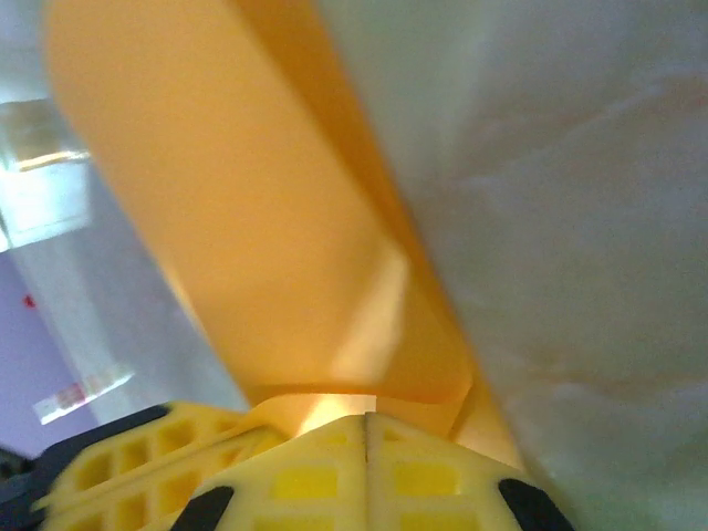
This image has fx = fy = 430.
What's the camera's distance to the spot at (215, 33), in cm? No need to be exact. 8 centimeters
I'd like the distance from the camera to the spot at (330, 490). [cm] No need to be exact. 7 centimeters
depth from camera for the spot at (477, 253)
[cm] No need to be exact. 6 centimeters
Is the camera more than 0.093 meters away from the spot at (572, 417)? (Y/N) N
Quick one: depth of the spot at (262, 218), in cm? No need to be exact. 9 centimeters
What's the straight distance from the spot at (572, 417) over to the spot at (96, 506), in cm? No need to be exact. 12 centimeters
